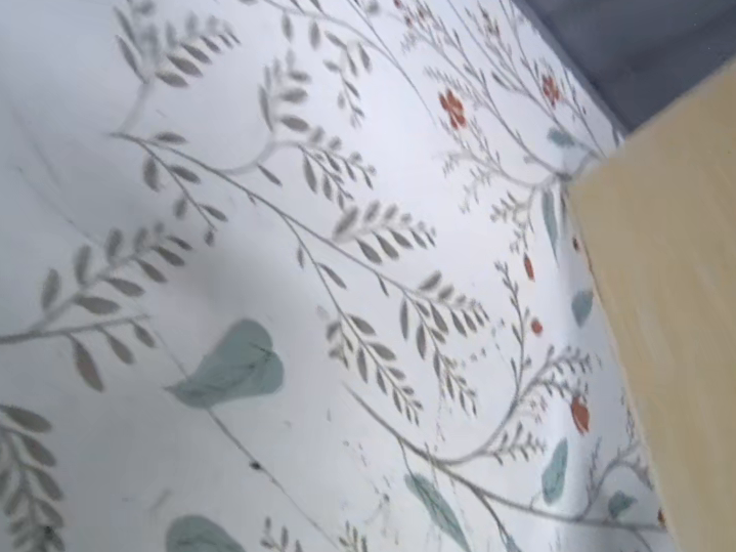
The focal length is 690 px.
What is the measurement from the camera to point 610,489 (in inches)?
11.17

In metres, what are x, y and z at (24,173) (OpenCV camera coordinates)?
(-0.066, -0.018, 0.139)

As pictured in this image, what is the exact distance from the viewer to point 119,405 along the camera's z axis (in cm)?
14.0

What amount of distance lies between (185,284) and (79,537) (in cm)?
5.6

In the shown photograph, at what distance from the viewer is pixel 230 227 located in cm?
17.3

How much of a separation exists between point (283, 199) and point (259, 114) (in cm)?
2.2

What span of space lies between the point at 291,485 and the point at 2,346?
71 millimetres

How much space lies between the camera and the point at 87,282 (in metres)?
0.143

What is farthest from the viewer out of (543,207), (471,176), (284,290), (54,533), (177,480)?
(543,207)

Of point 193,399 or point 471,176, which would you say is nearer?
point 193,399

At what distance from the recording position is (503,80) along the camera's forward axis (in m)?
0.301

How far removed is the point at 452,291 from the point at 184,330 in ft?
0.350

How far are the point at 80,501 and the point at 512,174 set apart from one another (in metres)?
0.209

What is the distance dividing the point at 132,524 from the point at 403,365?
95 millimetres

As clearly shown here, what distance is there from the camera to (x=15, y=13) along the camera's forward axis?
0.486 feet

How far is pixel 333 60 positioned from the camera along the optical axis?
0.719 feet

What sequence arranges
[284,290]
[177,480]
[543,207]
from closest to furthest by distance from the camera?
[177,480], [284,290], [543,207]

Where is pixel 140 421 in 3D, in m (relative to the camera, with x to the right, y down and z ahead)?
(-0.047, 0.029, 0.142)

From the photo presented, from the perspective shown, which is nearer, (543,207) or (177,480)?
(177,480)

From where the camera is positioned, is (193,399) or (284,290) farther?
(284,290)

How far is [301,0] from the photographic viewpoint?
0.705 feet

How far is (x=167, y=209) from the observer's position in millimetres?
161

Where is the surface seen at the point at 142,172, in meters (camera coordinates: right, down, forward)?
(-0.050, -0.020, 0.159)
